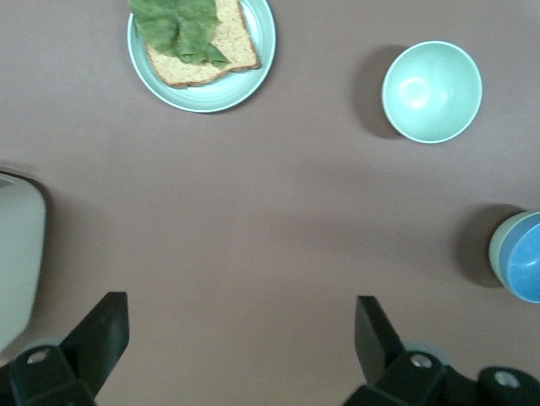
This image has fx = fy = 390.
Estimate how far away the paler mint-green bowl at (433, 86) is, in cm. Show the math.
True span: about 13.4 cm
Edge pixels: (432, 41), (432, 142)
Apparent span = 142 - 41 = 101 px
Depth = focal length * true span / apparent span = 390 * 13.4 / 101 = 51.7 cm
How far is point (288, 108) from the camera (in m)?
0.565
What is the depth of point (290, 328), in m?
0.605
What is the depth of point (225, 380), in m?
0.613
